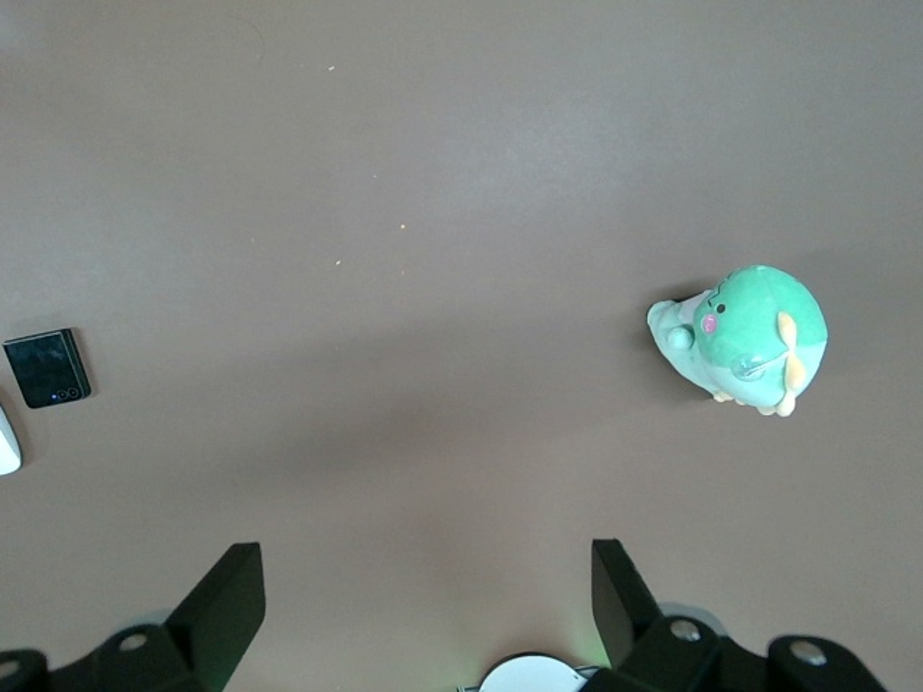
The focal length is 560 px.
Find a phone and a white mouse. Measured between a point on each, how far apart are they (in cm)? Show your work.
Phone: pixel (46, 361), depth: about 63.8 cm
White mouse: pixel (10, 460), depth: about 66.0 cm
Difference across the image: about 13.3 cm
Depth difference = 66.0 - 63.8 = 2.2 cm
Distance = sqrt(difference across the image^2 + depth difference^2) = sqrt(13.3^2 + 2.2^2) = 13.5 cm
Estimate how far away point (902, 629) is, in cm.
70.1
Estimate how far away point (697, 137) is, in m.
0.588
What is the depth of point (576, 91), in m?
0.581
